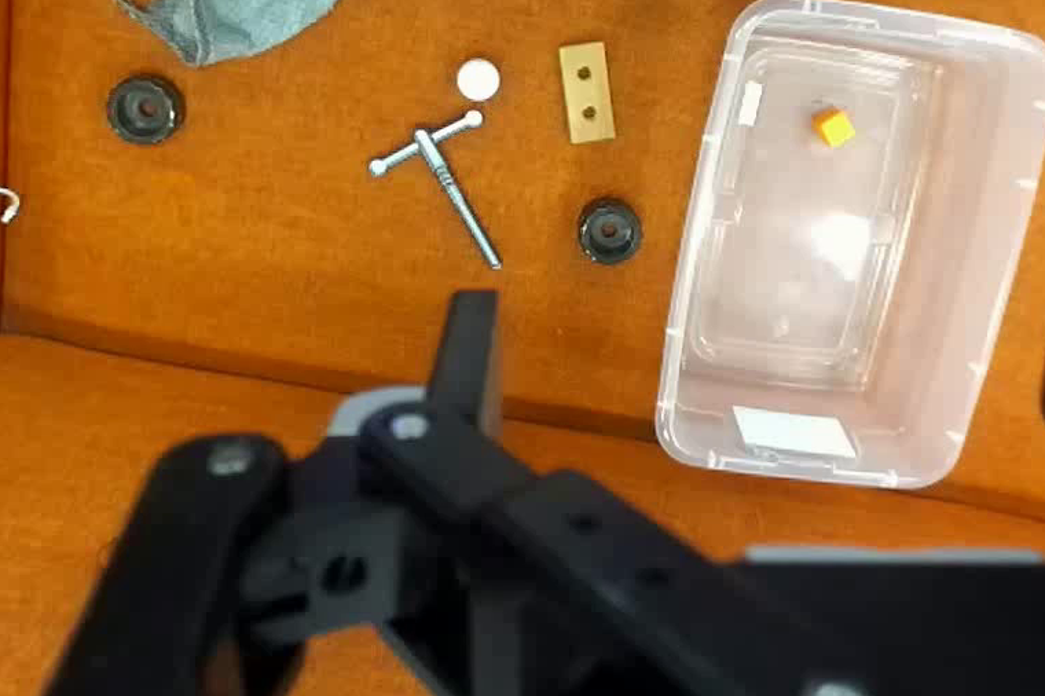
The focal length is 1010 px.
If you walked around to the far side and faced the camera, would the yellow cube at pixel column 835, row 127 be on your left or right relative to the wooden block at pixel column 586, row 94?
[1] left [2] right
[1] left
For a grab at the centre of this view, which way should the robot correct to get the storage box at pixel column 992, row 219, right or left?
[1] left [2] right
[2] right
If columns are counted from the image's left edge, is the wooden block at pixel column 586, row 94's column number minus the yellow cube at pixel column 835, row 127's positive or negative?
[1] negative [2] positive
[1] negative
